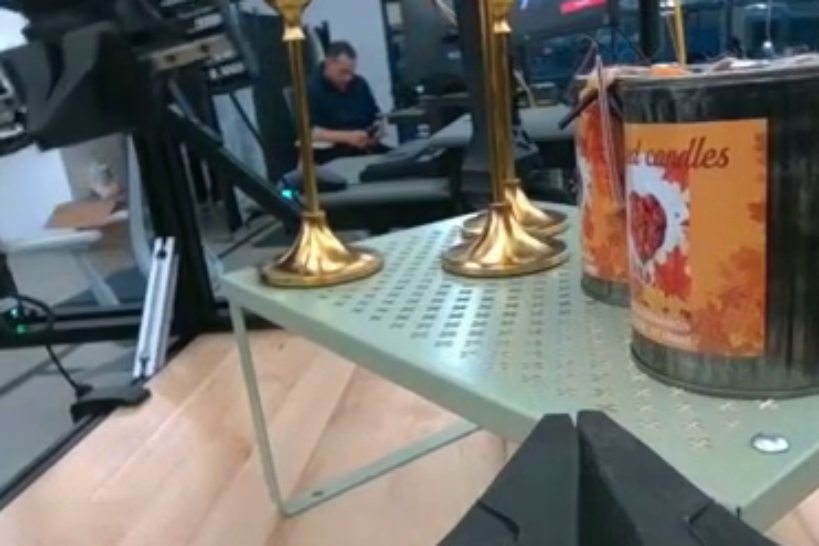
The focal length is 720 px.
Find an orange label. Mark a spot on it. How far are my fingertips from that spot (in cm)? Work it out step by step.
Where the fingertips would meet: at (581, 442), depth ≈ 10.9 cm
Orange label: at (696, 162), depth ≈ 17.1 cm
Ahead = object depth - fingertip depth = 17.1 - 10.9 = 6.2 cm
Right of the fingertips ≈ 3.3 cm
Down from the fingertips ≈ -5.6 cm
Distance = √(ahead² + right² + down²) = √(6.2² + 3.3² + (-5.6)²) = 9.0 cm
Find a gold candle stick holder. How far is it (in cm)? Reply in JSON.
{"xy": [318, 261], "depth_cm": 36.3}
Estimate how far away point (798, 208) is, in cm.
16.9
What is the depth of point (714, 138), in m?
0.166
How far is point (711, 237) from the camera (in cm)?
17.5
